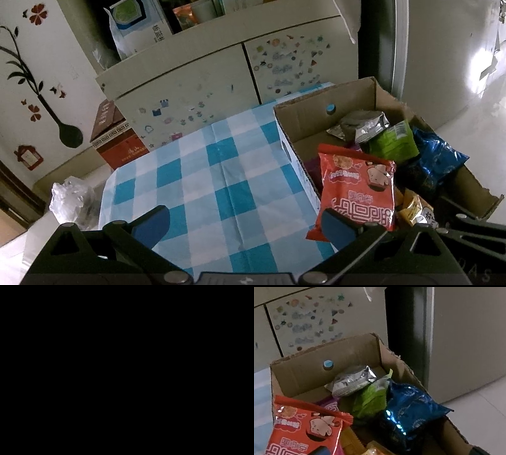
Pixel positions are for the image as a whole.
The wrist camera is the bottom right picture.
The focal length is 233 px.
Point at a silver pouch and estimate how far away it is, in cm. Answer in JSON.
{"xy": [352, 380], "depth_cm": 31.8}
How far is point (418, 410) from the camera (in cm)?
25.0
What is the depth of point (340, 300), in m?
0.456
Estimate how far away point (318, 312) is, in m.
0.447
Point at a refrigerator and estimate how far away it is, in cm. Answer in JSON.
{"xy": [490, 309], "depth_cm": 54.6}
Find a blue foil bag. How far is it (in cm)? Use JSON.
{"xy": [409, 412], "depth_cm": 25.1}
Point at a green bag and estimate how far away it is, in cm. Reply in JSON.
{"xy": [371, 397], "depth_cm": 30.2}
